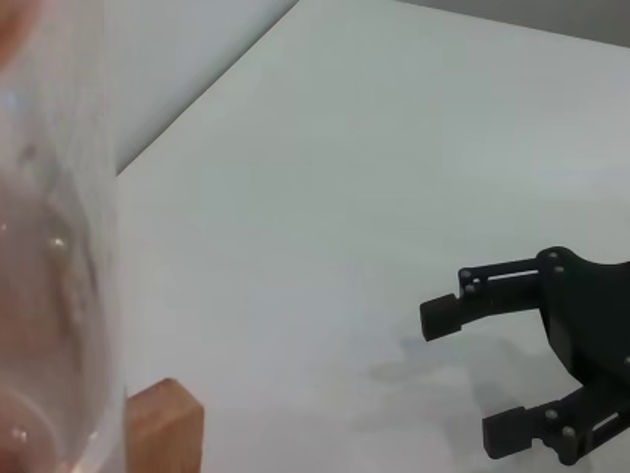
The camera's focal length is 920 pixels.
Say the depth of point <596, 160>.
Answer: Approximately 24.3 in.
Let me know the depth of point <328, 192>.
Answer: Approximately 22.4 in.
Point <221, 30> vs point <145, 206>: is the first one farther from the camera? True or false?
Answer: True.
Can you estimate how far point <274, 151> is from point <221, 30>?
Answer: Approximately 5.3 in.
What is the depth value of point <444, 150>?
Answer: Approximately 24.3 in.
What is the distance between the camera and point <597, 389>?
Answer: Approximately 12.8 in.
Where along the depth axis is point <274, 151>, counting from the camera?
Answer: Approximately 23.7 in.
